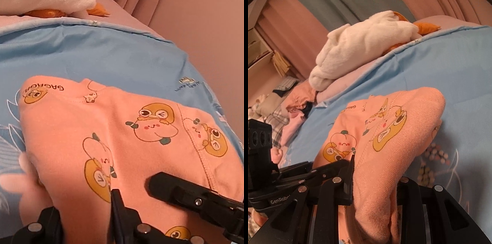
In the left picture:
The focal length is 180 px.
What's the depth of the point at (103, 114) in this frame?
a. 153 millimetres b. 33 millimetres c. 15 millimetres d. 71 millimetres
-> a
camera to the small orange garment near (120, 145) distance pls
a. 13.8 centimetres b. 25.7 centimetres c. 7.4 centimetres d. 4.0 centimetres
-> a
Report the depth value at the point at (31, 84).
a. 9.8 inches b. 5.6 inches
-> b
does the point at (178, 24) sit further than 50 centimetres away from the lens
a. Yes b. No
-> a
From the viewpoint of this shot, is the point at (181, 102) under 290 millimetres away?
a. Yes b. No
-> b
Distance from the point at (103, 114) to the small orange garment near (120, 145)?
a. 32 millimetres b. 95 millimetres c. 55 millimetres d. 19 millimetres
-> a
